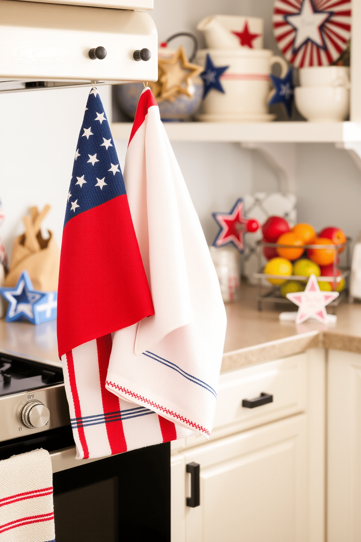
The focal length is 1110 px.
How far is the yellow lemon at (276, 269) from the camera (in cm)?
282.9
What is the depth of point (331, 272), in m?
2.825
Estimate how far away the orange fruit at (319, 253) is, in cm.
279.9
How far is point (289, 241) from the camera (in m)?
2.838
